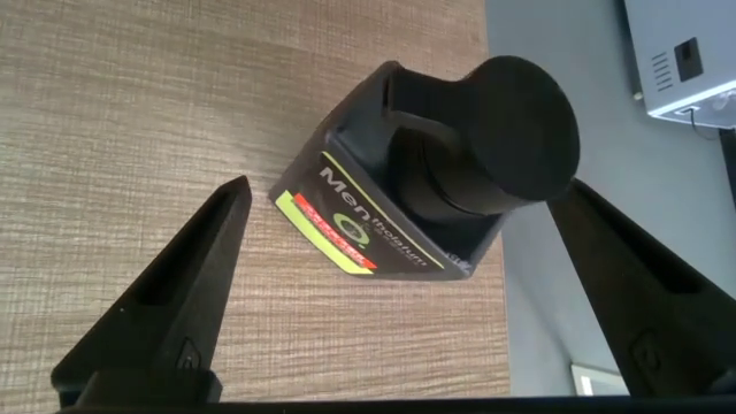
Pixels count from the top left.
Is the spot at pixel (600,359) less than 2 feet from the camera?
no
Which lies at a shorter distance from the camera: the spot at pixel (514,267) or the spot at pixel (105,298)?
the spot at pixel (105,298)
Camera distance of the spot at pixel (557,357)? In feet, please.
about 4.1 feet
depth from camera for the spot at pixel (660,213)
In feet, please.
about 5.4 feet
